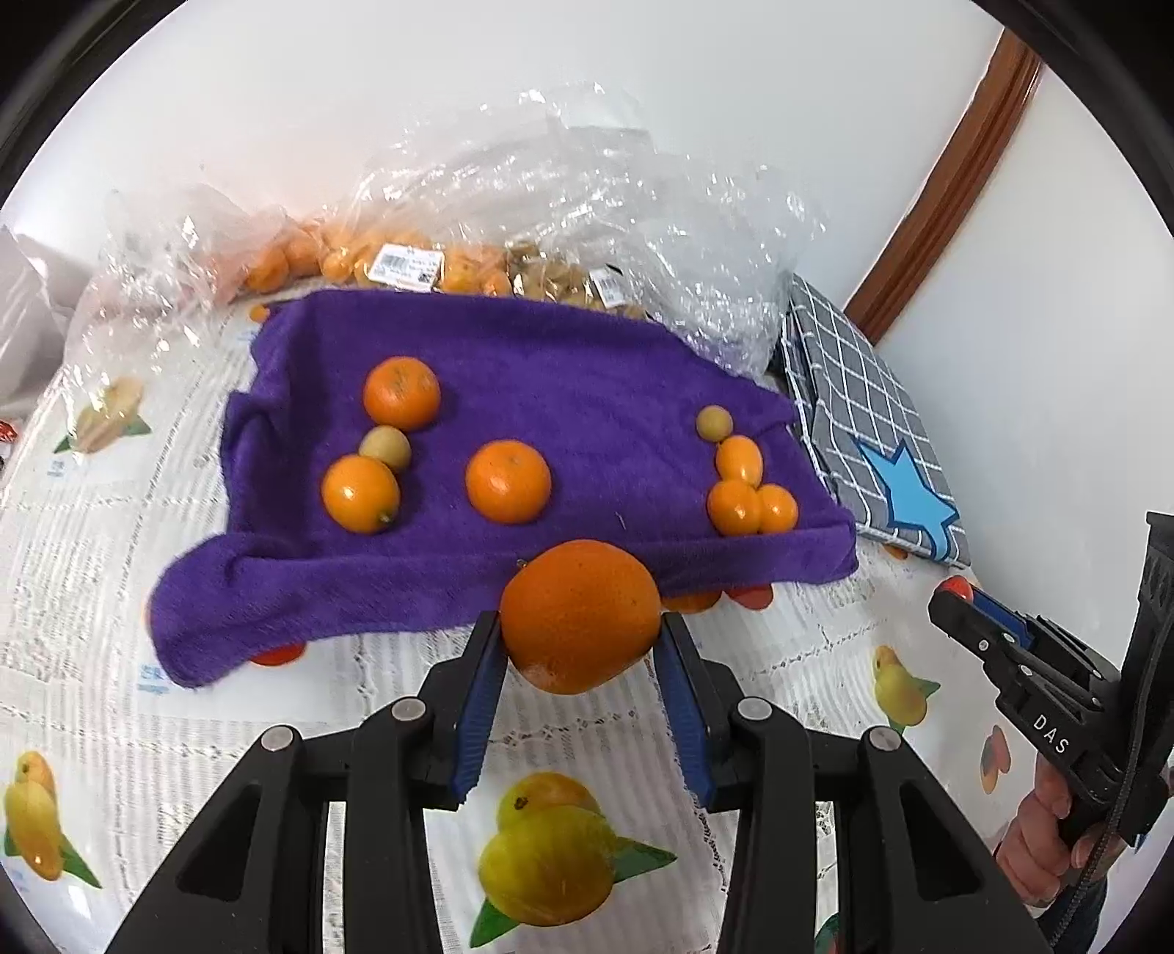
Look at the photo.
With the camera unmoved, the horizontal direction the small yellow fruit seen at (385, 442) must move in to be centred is right.
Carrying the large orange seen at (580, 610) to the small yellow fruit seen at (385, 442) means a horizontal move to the left in the frame.
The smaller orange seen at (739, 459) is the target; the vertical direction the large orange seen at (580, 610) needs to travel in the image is up.
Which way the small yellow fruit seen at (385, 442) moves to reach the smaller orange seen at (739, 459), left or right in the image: right.
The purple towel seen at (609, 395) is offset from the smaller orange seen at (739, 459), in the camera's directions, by 8 cm to the left, 5 cm up and 3 cm forward.
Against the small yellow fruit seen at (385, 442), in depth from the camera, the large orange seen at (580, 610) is closer.
